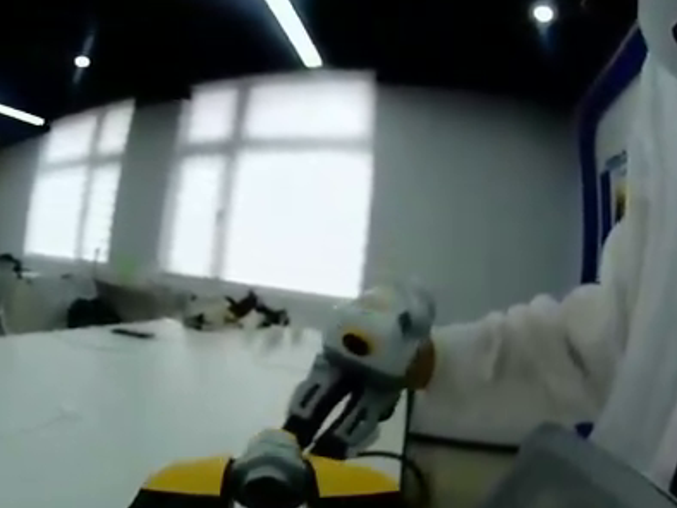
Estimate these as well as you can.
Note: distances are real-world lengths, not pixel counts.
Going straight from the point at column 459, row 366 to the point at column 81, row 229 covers 378.1 centimetres.
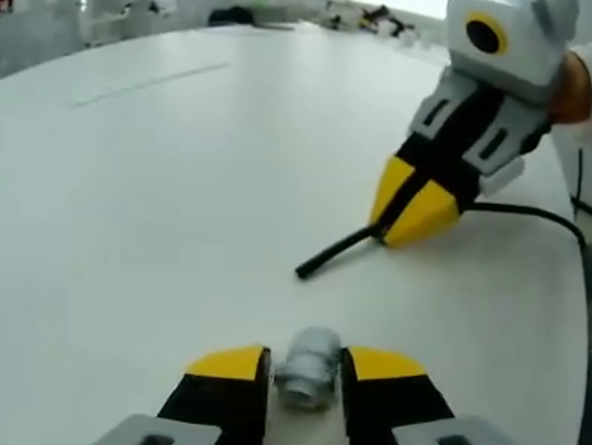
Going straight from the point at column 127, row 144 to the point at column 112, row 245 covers 13.8 centimetres.
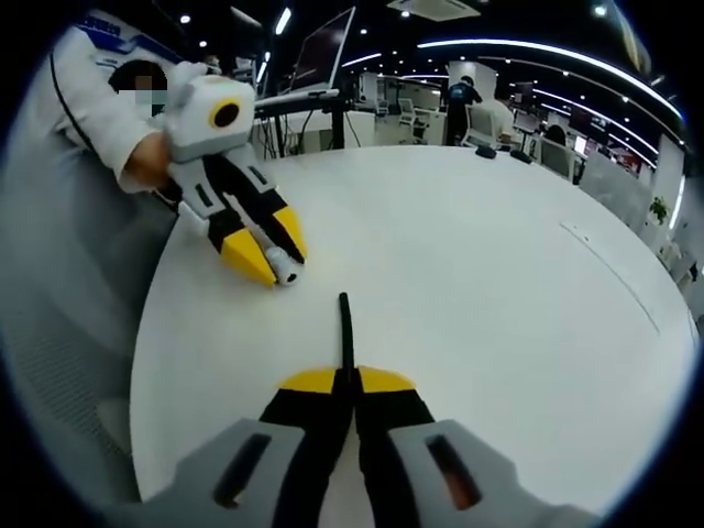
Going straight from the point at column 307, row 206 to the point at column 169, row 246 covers 18.8 centimetres.
